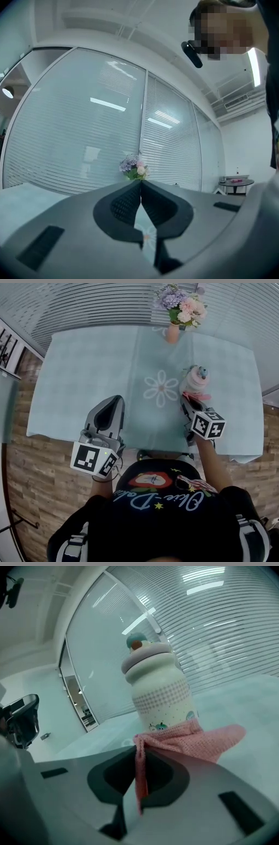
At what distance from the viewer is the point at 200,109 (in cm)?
155.3

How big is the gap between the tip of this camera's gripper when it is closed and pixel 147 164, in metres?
0.597

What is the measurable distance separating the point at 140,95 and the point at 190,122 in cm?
93.1

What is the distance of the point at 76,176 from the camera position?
42.4cm

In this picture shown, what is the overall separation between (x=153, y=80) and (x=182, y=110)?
2.136 feet

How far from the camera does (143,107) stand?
79.5 cm

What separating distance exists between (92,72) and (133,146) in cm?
85.2

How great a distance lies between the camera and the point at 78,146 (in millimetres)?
476

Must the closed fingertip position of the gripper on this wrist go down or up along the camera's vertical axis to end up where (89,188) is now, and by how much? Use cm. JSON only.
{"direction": "down", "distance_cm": 26.5}

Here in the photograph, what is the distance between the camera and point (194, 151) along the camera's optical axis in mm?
1076

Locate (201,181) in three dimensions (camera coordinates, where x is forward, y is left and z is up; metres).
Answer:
(1.018, -0.978, -0.664)

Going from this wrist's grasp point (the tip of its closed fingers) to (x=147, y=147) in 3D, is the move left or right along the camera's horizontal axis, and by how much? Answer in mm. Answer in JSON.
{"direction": "right", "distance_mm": 60}

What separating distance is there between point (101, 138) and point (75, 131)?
188 millimetres

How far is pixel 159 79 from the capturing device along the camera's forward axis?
1.107 metres

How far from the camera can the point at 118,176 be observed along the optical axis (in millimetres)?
550

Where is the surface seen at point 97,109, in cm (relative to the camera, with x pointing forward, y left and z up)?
(58.8, 32.8, 23.4)

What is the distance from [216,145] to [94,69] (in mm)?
2770

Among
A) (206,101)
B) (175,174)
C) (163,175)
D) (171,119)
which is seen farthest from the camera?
(206,101)

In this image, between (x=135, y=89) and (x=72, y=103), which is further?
(x=135, y=89)

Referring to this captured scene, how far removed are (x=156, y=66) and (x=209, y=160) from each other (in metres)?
2.055

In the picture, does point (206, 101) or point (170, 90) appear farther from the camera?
point (206, 101)

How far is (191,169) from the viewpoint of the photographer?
0.953 metres

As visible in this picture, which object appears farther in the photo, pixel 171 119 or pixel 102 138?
pixel 171 119

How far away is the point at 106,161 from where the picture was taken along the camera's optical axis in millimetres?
538

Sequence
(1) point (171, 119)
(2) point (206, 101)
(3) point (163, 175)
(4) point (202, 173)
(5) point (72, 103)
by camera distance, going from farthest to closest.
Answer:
(2) point (206, 101), (4) point (202, 173), (1) point (171, 119), (3) point (163, 175), (5) point (72, 103)

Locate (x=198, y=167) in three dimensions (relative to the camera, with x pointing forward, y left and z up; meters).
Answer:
(1.044, -0.878, -0.413)

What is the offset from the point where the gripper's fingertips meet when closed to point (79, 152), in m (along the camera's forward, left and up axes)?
(0.359, 0.405, -0.033)
